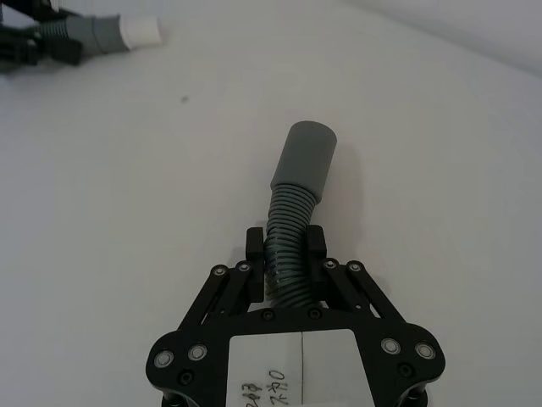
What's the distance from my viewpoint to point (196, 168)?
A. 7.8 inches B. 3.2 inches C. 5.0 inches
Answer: A
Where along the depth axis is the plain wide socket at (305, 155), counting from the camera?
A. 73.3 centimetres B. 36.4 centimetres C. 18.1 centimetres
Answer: C
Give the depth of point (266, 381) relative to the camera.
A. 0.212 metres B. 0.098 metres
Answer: B
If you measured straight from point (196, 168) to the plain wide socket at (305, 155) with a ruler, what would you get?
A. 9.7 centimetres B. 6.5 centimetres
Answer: B
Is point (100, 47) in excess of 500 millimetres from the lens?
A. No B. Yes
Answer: A
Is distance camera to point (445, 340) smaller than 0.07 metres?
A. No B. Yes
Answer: A
